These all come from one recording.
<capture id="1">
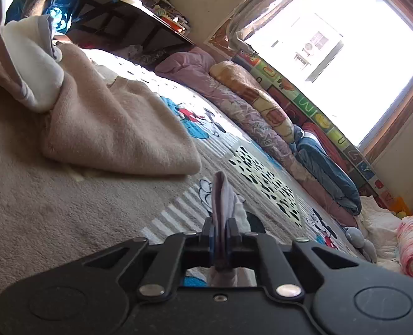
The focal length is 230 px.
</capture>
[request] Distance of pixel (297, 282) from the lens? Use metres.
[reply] 0.060
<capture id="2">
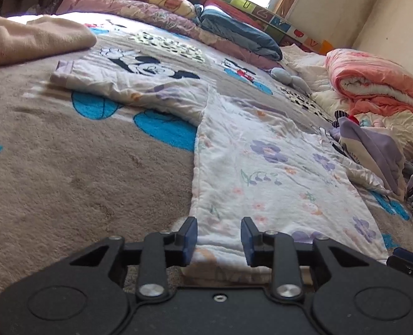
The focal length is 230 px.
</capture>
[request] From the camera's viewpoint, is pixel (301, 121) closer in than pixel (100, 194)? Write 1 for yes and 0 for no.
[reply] 0
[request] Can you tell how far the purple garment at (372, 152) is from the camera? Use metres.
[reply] 0.540
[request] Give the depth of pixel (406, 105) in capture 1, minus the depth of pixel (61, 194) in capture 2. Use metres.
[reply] 1.106
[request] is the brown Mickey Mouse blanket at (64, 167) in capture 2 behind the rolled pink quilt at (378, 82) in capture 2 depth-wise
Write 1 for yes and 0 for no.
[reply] 0
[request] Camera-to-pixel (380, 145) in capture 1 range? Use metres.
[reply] 1.400
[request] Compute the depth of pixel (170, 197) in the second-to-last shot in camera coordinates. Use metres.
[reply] 0.304
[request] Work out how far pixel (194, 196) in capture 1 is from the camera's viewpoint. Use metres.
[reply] 0.350
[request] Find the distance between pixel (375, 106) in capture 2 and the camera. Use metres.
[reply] 0.846
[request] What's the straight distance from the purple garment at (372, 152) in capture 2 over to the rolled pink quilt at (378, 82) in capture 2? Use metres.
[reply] 0.576
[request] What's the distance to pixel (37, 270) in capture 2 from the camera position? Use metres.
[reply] 0.101
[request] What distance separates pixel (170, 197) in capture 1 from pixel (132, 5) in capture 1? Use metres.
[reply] 0.978
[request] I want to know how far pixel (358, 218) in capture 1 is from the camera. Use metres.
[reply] 1.124
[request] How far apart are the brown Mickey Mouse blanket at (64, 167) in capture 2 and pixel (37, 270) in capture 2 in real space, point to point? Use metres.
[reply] 0.094
